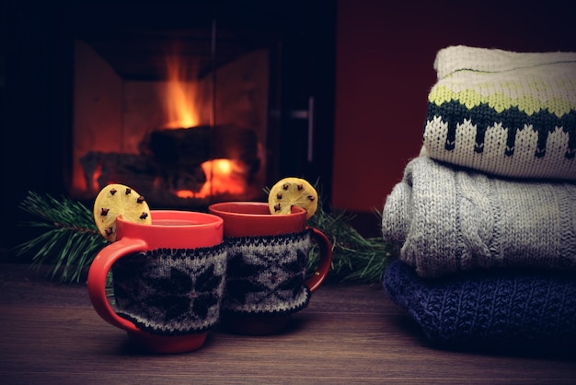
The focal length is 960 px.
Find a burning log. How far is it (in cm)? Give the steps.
Position in the image: (174, 159)
Edge pixels: (86, 174), (257, 143)
Apparent span = sqrt((257 - 86)^2 + (174 - 143)^2) = 174 px
True span ≈ 27.0 cm
Depth = focal length * true span / apparent span = 960 * 27.0 / 174 = 149.0 cm
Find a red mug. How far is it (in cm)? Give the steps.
Position in the image: (163, 280)
Edge pixels: (133, 341), (194, 212)
Apparent span = sqrt((194 - 133)^2 + (341 - 212)^2) = 143 px
True span ≈ 12.9 cm
Depth = focal length * true span / apparent span = 960 * 12.9 / 143 = 86.6 cm
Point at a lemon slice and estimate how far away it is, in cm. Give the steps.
Position in the image: (117, 207)
Edge pixels: (94, 216), (145, 201)
Apparent span = sqrt((145 - 94)^2 + (216 - 201)^2) = 53 px
True span ≈ 5.0 cm
Depth = focal length * true span / apparent span = 960 * 5.0 / 53 = 90.6 cm
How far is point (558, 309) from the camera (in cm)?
90.6
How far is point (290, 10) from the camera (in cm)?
142.1
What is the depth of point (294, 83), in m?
1.433
